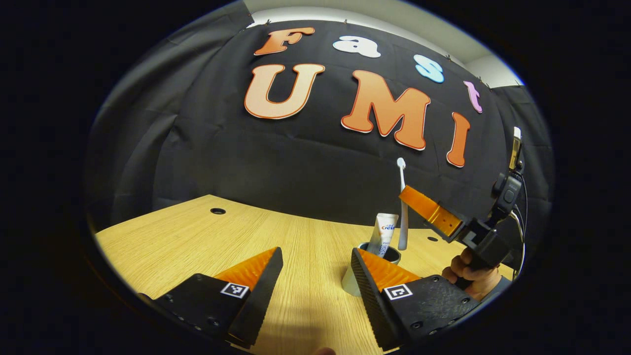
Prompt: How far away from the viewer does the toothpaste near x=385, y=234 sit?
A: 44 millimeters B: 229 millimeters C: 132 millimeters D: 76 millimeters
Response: B

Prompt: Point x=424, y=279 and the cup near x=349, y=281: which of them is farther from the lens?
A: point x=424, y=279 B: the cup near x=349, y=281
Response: B

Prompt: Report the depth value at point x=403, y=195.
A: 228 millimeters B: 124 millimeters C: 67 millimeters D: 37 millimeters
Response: A

